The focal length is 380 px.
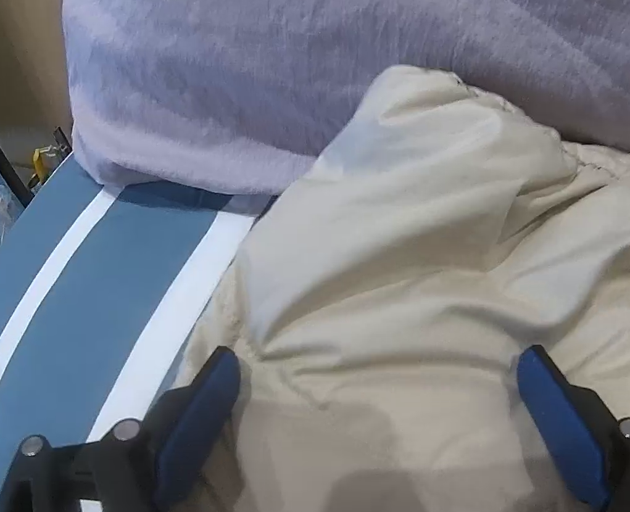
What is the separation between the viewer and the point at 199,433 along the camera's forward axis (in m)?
0.085

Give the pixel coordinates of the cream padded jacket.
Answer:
(504, 294)

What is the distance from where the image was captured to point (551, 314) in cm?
10.0

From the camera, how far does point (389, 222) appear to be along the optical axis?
0.365 ft

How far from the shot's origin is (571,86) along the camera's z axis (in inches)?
5.03

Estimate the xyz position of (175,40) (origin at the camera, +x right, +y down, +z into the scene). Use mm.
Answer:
(-85, -121, 183)

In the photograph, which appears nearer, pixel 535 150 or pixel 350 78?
pixel 535 150

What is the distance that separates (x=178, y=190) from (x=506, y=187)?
0.223 m

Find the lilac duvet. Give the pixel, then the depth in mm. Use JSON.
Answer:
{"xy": [381, 4], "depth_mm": 138}

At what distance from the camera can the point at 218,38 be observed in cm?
17.5

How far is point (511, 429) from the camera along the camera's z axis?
93 millimetres

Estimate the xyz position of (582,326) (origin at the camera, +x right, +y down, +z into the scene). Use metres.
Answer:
(0.089, 0.025, 0.104)

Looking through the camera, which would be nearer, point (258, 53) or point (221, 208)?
point (258, 53)

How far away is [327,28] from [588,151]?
0.137m

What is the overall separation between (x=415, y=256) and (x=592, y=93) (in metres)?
0.118

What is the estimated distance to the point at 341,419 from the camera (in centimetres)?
10.4

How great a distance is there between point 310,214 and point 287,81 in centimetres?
9.4

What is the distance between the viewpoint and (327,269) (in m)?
0.112

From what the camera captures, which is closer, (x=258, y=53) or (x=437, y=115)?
(x=437, y=115)
